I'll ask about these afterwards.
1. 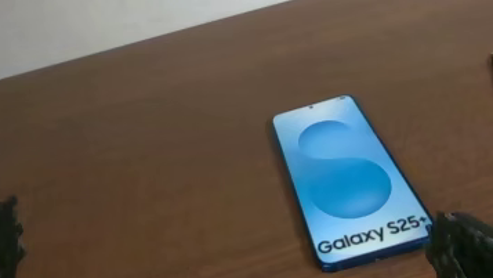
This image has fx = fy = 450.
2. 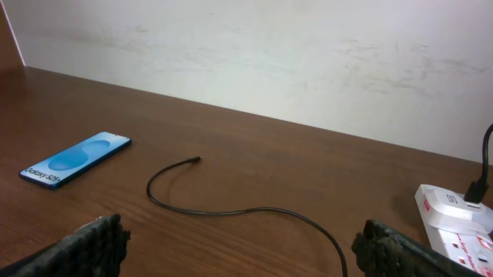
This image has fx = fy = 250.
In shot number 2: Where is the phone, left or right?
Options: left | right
left
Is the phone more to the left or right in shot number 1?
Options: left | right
right
